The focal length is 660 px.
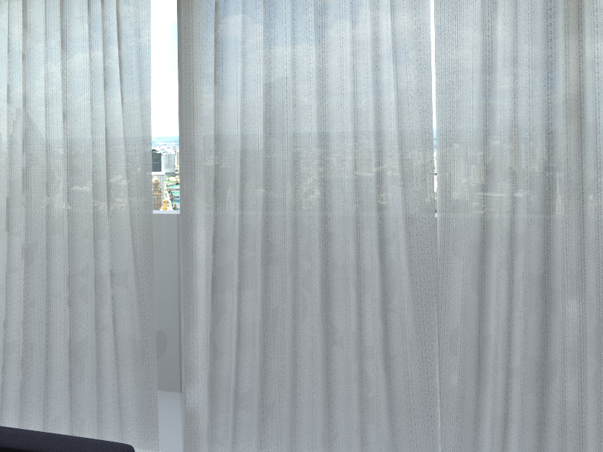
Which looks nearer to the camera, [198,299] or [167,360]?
[198,299]

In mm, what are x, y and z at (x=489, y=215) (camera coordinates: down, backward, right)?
(-40, -2507, 714)

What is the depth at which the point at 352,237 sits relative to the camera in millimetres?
2731

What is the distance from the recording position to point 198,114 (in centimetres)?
287

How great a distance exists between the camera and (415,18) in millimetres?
2543

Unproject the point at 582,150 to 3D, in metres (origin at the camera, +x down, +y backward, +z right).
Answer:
(-0.28, -2.41, 1.03)

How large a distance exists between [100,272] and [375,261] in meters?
1.33

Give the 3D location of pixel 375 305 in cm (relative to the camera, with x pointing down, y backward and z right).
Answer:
(32, -275, 31)

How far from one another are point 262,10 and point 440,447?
194cm

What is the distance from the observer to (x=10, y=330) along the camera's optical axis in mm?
3361

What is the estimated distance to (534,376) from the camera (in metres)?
2.56

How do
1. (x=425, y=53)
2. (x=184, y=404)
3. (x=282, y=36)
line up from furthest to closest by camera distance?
(x=184, y=404) > (x=282, y=36) > (x=425, y=53)

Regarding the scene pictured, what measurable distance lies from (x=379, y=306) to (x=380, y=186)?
49 centimetres

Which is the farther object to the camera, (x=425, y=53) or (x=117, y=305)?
(x=117, y=305)

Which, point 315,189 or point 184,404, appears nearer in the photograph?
point 315,189

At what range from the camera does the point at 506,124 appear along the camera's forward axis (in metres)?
2.52

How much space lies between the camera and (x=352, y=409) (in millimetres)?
2823

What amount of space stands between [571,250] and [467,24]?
3.12 feet

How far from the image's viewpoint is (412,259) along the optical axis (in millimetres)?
2646

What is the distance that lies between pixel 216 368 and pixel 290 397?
1.13 ft

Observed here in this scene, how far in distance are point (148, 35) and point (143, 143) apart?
0.51 meters

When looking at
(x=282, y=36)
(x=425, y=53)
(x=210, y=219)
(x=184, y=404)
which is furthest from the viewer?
(x=184, y=404)

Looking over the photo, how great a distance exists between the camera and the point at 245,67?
9.13 ft
